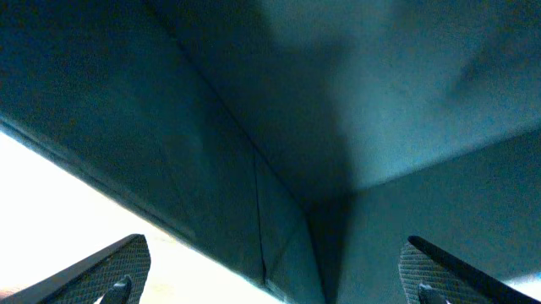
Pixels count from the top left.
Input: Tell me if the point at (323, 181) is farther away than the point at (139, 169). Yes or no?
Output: Yes
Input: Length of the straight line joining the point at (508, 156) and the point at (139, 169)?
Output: Approximately 195mm
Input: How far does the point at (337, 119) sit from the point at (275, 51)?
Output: Approximately 52mm
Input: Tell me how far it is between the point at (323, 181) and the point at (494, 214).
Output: Approximately 93mm
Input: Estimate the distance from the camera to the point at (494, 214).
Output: Approximately 143mm
